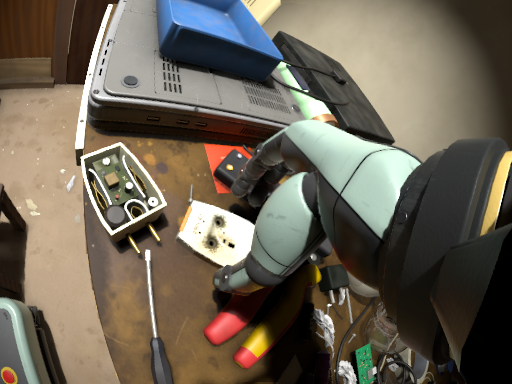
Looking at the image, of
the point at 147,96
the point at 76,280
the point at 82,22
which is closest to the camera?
the point at 147,96

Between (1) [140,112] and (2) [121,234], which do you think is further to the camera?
(1) [140,112]

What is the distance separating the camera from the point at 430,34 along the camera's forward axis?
0.484m

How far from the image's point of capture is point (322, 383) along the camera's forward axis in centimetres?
17.2

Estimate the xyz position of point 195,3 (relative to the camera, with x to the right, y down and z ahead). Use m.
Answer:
(-0.108, -0.335, 0.330)

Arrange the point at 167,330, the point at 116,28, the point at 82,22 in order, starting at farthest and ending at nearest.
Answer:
1. the point at 82,22
2. the point at 116,28
3. the point at 167,330

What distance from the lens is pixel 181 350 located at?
0.145 metres

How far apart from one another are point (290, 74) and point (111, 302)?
0.404 meters

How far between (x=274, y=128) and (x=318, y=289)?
19.1cm

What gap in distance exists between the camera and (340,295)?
9.62 inches

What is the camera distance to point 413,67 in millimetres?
555

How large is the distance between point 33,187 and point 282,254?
1025 millimetres

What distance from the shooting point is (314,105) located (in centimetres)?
33.9

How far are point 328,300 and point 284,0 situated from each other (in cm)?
128.6

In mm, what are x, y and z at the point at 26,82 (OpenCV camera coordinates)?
(-1132, -540, 719)

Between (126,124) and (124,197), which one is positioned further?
(126,124)

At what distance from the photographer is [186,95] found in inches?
8.32

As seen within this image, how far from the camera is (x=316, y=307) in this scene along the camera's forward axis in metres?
0.230

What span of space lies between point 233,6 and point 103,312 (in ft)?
1.605

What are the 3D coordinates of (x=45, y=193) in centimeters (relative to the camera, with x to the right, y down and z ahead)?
(-79.8, 0.6, 67.4)

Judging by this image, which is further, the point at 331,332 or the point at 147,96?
the point at 331,332

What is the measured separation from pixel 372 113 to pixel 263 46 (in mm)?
353

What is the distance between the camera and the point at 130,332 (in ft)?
0.435
